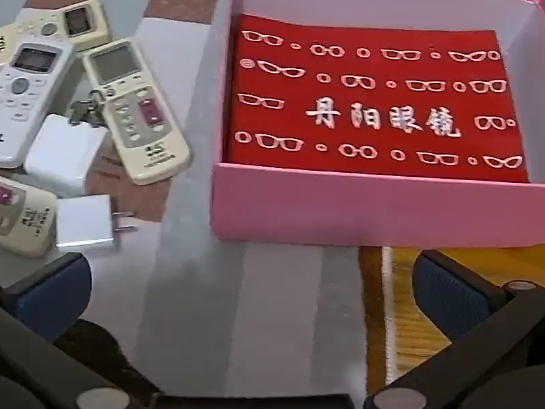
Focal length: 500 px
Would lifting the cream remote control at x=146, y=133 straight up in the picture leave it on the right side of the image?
no

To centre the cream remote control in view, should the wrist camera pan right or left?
left

